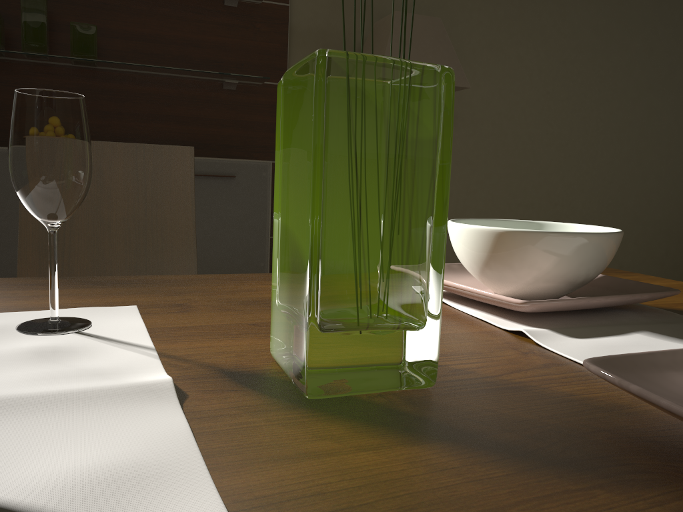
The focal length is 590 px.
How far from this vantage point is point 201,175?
2671 mm

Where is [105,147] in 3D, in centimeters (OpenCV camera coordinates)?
(-51, -24, 128)

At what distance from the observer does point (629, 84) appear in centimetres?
398

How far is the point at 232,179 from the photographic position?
275cm

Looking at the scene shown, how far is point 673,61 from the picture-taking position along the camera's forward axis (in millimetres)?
4094

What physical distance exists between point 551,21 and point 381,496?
13.0 ft

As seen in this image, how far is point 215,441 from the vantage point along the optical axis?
0.36 metres

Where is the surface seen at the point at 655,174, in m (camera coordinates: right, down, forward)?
(2.21, -0.58, 4.17)

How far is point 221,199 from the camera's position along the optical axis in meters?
2.74

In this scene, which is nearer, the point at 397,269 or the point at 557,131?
the point at 397,269

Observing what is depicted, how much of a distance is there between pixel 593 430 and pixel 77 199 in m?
0.49

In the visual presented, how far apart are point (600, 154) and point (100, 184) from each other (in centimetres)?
356

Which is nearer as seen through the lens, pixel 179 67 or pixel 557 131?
pixel 179 67

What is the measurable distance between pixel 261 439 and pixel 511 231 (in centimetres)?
46

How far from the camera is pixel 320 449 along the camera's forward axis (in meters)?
0.36

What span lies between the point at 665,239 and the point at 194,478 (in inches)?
183

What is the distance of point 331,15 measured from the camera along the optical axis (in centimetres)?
320

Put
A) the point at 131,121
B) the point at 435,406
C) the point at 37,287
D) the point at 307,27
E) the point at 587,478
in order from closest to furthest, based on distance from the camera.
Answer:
1. the point at 587,478
2. the point at 435,406
3. the point at 37,287
4. the point at 131,121
5. the point at 307,27

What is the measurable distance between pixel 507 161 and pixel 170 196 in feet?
9.27

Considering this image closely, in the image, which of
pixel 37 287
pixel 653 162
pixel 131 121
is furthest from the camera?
pixel 653 162

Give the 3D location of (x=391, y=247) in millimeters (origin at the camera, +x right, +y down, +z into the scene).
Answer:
(37, -6, 438)

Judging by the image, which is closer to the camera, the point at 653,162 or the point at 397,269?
the point at 397,269

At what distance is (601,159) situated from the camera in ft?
13.1
